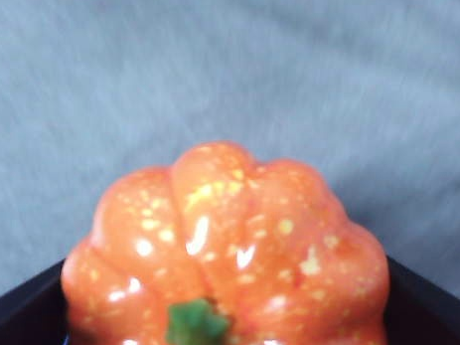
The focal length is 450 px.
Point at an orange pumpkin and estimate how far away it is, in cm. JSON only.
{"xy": [224, 280], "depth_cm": 8.5}
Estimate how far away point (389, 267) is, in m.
0.110
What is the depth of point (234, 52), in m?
0.280
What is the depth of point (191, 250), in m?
0.086
